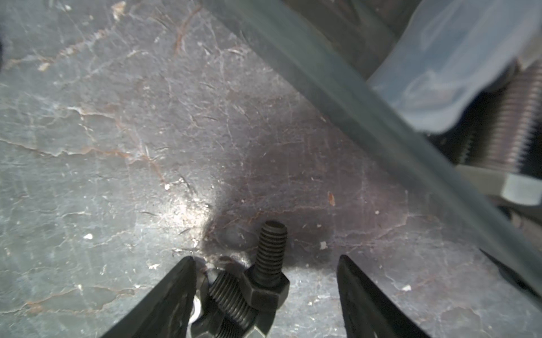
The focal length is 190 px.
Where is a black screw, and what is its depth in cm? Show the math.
Position in the image: (266, 271)
Edges: (257, 252), (283, 256)
Apparent span = √((283 - 257)² + (256 - 252)²) = 26 px
Physical span ≈ 1.3 cm
Distance = focal length · physical span / apparent span = 190 · 1.3 / 26 = 9.5 cm
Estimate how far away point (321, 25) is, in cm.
8.1
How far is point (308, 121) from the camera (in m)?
0.09
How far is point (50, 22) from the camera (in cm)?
8.7
